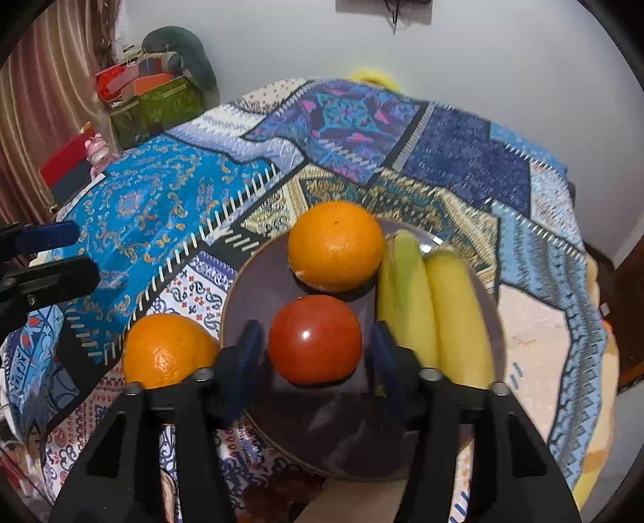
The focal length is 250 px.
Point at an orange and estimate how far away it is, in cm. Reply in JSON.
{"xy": [335, 246], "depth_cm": 14.5}
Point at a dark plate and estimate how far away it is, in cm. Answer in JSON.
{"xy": [250, 278], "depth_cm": 16.4}
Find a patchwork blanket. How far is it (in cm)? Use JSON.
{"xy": [161, 201], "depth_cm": 21.1}
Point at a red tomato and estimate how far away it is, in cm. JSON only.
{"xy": [315, 339], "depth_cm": 10.6}
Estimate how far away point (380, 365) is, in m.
0.094
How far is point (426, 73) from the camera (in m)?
0.762
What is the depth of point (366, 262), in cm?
14.8
